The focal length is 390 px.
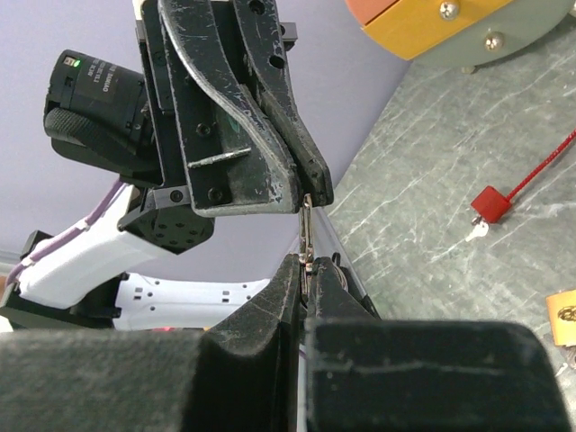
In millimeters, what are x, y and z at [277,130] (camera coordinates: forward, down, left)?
(150, -32, 4)

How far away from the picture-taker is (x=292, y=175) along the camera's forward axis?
128 mm

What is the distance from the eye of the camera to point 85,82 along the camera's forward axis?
0.243m

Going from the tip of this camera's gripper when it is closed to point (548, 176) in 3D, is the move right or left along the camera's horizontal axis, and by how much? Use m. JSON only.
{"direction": "right", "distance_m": 0.268}

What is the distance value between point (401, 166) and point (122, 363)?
618 millimetres

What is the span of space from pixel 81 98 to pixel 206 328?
0.333 meters

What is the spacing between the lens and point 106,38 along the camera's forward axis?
23.00 inches

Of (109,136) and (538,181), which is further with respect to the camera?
(538,181)

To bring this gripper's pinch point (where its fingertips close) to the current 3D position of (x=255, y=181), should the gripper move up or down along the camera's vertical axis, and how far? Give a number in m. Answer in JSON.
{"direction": "up", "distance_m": 0.032}

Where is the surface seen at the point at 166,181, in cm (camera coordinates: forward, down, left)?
(19.7, -1.7, 5.9)

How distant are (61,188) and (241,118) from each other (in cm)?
65.5

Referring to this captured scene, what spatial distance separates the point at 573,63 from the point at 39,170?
0.771m

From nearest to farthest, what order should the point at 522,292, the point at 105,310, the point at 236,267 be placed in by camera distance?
the point at 522,292, the point at 105,310, the point at 236,267

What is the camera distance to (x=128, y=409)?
3.1 cm

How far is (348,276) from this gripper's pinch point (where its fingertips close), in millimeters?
517

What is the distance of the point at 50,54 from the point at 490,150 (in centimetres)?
61.7

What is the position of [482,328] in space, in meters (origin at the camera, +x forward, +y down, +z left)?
(0.033, 0.010, -0.017)

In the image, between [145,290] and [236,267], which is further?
[236,267]

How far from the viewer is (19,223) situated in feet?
2.334

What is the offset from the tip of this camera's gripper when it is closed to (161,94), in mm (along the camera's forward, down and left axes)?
(38, -74, 68)

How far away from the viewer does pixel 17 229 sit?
71.8 cm

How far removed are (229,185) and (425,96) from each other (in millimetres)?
526

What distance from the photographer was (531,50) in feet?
1.478

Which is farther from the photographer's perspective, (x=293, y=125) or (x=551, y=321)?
(x=551, y=321)

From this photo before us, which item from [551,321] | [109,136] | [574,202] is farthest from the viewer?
[574,202]

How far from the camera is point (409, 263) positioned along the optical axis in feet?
1.768

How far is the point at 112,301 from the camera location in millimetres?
478
